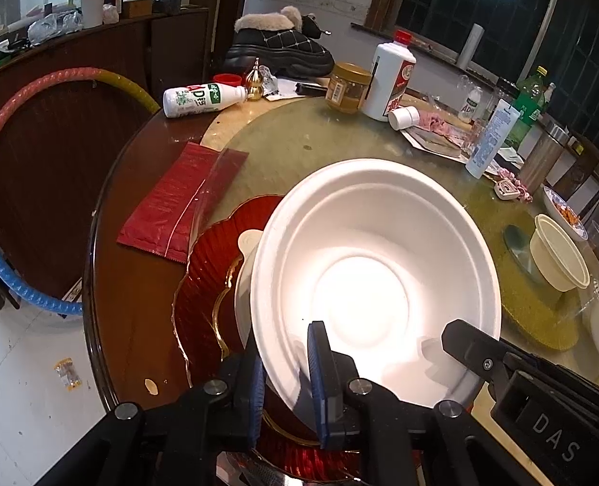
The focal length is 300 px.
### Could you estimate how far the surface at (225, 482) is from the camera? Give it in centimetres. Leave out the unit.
13.5

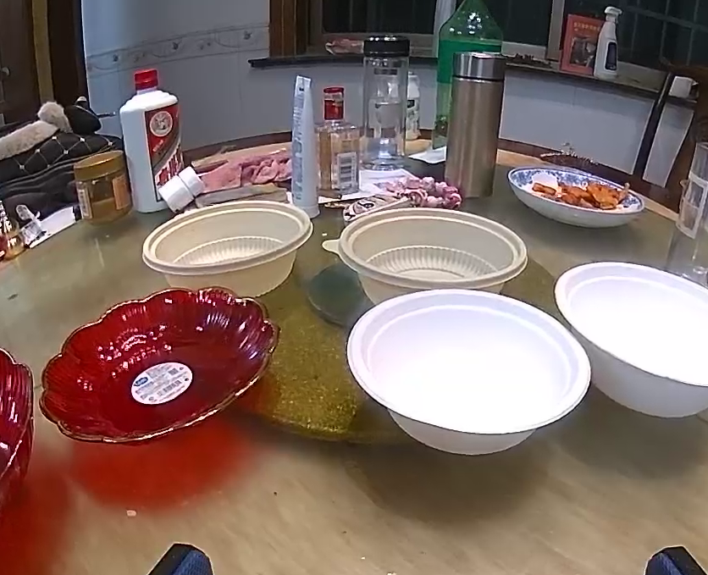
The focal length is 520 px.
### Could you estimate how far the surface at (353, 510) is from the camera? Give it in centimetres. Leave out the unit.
27.7

